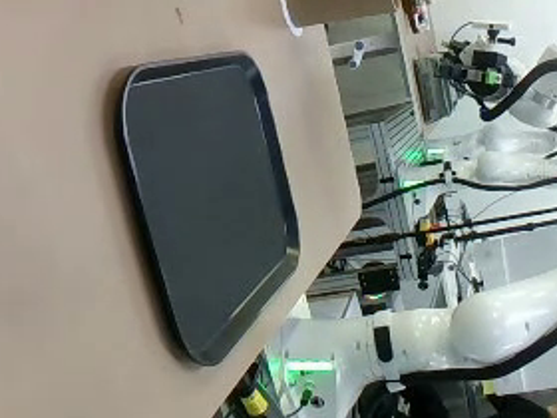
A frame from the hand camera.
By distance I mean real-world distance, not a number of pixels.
* **point-to-point distance the point at (182,114)–the point at (128,172):** 144 millimetres
* **depth difference (the point at (227,160) farther than the point at (221,387)):** 127 millimetres
* **distance between the point at (255,172) and the point at (227,160):** 81 millimetres
* **the point at (40,391) vs the point at (126,217) closest:** the point at (40,391)
* **the point at (182,114) observed depth:** 701 millimetres
